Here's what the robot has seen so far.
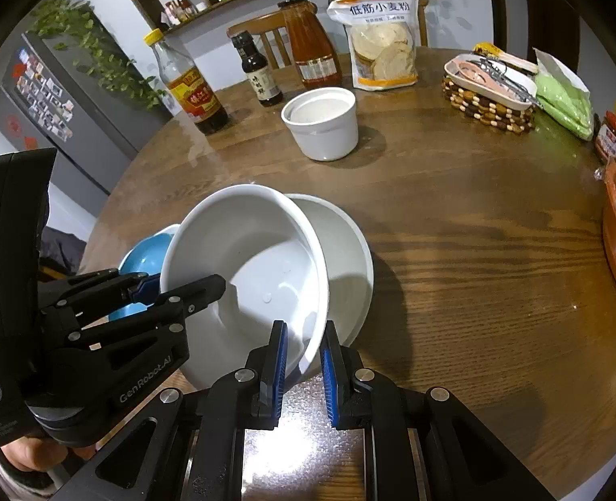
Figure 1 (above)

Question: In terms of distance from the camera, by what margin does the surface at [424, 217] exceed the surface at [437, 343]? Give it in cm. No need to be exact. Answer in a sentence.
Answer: Seen from the camera, the surface at [424, 217] lies further off than the surface at [437, 343] by about 5cm.

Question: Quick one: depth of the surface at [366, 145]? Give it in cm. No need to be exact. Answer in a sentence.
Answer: The surface at [366, 145] has a depth from the camera of 27cm.

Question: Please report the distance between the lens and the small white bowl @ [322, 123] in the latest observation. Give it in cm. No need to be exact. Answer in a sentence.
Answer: Relative to the camera, the small white bowl @ [322, 123] in the latest observation sits at a depth of 22cm.

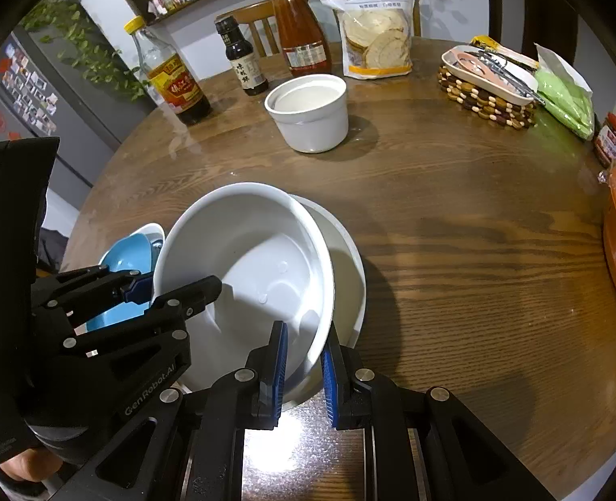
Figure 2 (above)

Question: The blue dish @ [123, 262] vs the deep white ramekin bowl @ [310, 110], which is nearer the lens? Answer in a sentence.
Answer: From the camera's viewpoint, the closer of the blue dish @ [123, 262] and the deep white ramekin bowl @ [310, 110] is the deep white ramekin bowl.

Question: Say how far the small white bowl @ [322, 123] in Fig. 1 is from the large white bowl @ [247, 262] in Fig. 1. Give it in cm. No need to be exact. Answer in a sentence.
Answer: A string stretched from the small white bowl @ [322, 123] in Fig. 1 to the large white bowl @ [247, 262] in Fig. 1 would measure 15cm.

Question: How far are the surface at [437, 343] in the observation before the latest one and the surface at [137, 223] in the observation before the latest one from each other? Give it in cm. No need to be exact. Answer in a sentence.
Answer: The direct distance between the surface at [437, 343] in the observation before the latest one and the surface at [137, 223] in the observation before the latest one works out to 45cm.

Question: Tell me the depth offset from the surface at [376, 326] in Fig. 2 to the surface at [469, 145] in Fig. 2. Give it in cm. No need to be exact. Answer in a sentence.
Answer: The depth gap between the surface at [376, 326] in Fig. 2 and the farther surface at [469, 145] in Fig. 2 is 5cm.

